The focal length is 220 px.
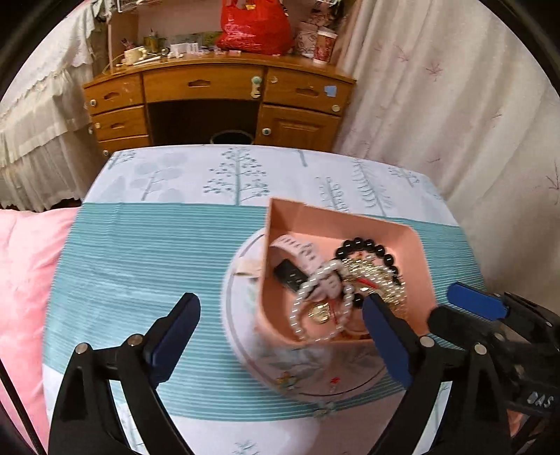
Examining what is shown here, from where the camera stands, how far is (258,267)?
18.2 centimetres

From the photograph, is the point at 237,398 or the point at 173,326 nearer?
the point at 173,326

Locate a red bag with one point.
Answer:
[255, 27]

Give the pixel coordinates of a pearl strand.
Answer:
[315,298]

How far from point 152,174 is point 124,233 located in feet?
0.342

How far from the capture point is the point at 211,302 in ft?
0.607

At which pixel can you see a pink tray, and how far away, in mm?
(416, 280), 203 mm

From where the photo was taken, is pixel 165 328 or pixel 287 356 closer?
pixel 165 328

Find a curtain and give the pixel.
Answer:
[455,122]

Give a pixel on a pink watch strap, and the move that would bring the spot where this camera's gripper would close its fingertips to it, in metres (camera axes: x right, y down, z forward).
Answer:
(298, 248), offset (0.015, -0.026, 0.034)

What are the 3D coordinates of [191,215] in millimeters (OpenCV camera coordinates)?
(-101, -26, 236)

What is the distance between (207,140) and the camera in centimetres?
106.0

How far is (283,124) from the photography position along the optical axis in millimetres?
798

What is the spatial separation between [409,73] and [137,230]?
0.670 metres

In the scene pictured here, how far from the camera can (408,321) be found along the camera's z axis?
0.197m

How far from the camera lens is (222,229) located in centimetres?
23.2

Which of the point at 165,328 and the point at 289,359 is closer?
the point at 165,328

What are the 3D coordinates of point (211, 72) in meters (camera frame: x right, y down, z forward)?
(-0.243, -0.596, 0.588)

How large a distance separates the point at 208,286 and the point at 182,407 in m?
0.119

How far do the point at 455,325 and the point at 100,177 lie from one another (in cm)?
44.3

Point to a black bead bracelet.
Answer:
[370,245]

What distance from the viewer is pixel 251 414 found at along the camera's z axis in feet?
0.437

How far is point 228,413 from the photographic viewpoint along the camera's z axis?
130mm
